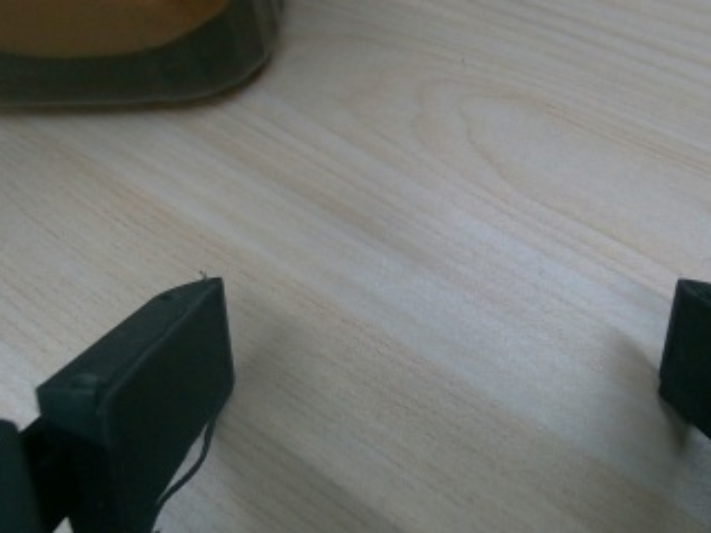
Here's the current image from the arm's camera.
Prompt: The point at x=341, y=92 and the point at x=232, y=325: which of them is farther from the lens?
Response: The point at x=341, y=92

Prompt: What distance separates the point at x=612, y=203 from the camera?
Response: 114 mm

Prompt: Does the gap between the lens and the point at x=256, y=498 exceed 42 mm? Return a boolean.
Response: True

Prompt: Give an estimate of the distance between the point at x=256, y=498 and the point at x=232, y=325.
Response: 35 mm

Prompt: What's the depth of the point at x=647, y=320 in this frame?
Response: 99 mm

Prompt: What's the z-distance of the point at x=312, y=389 from the camera?
Response: 100 mm

Prompt: What's the camera's distance to the point at x=503, y=376?
Response: 97 mm

